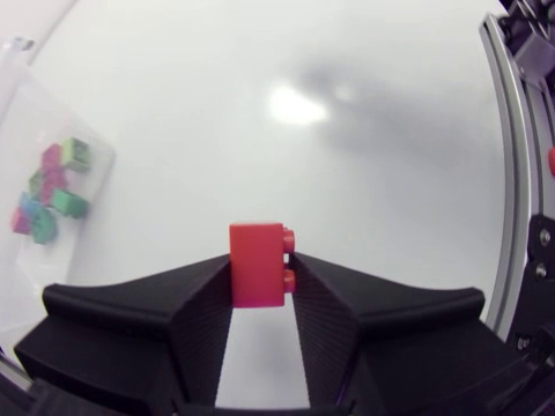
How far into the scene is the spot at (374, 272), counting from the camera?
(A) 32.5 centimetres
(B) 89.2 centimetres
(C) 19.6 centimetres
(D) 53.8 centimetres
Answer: C
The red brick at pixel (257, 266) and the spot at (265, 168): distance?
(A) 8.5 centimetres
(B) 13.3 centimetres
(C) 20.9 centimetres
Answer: B
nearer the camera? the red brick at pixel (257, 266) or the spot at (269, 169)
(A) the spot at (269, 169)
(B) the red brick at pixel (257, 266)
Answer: B
